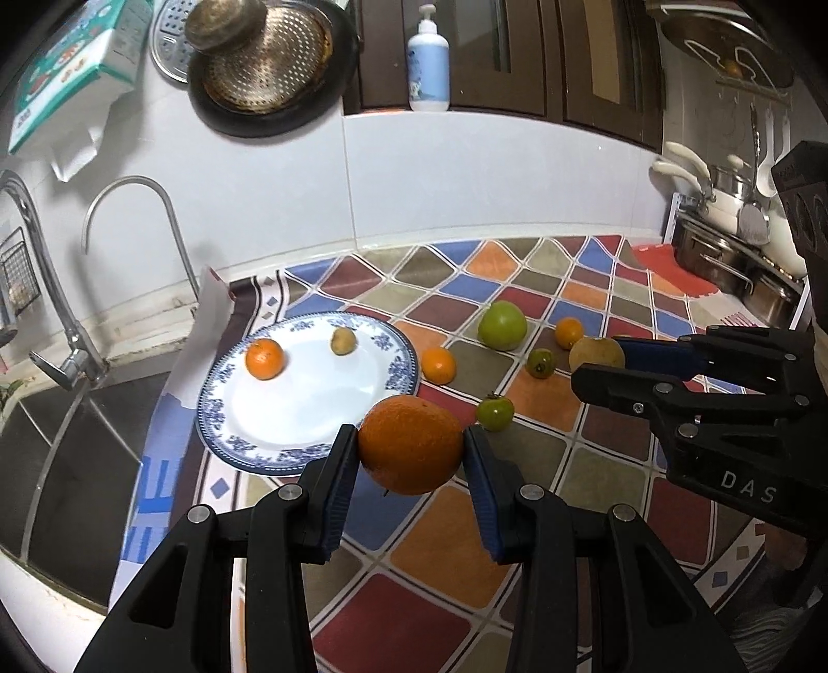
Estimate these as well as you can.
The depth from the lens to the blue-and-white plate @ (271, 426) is 0.25 m.
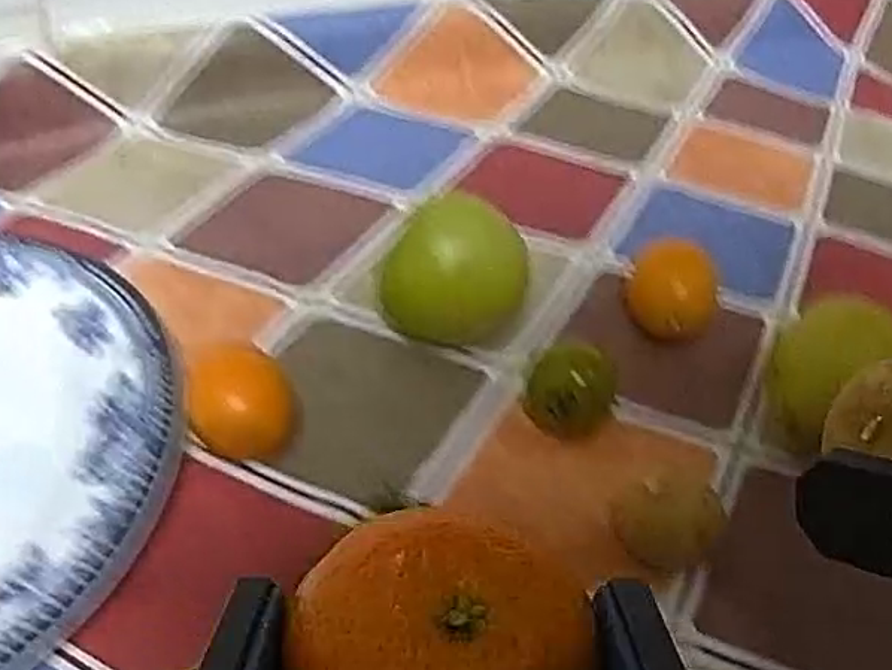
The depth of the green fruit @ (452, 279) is 0.28 m.
